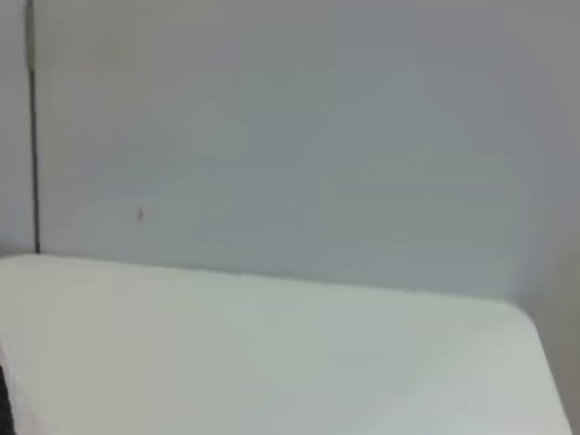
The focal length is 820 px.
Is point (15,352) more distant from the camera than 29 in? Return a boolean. false
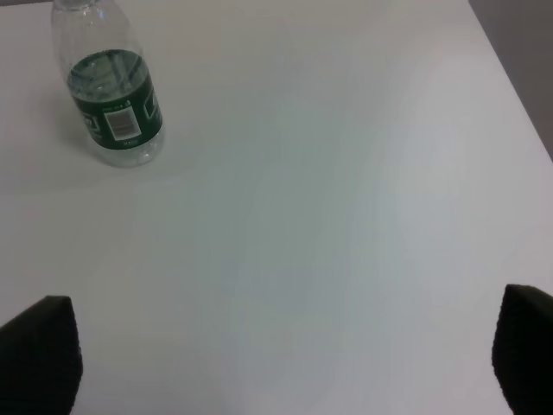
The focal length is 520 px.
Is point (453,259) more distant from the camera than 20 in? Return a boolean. false
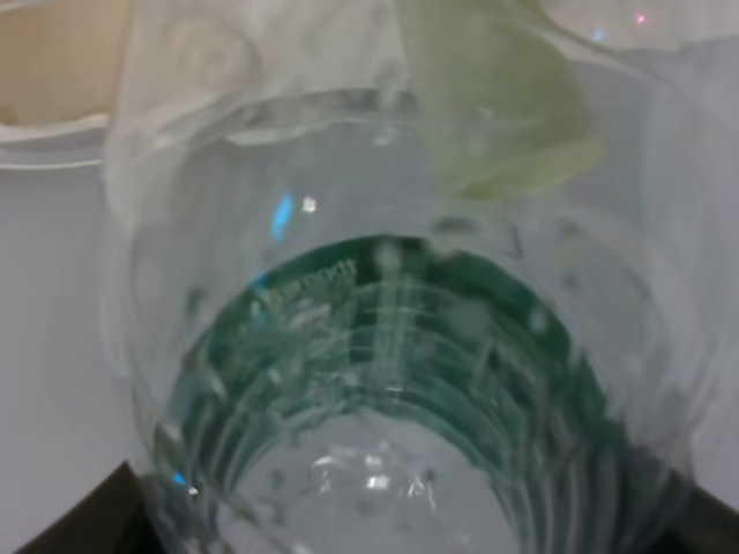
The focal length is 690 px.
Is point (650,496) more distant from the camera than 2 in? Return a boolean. true
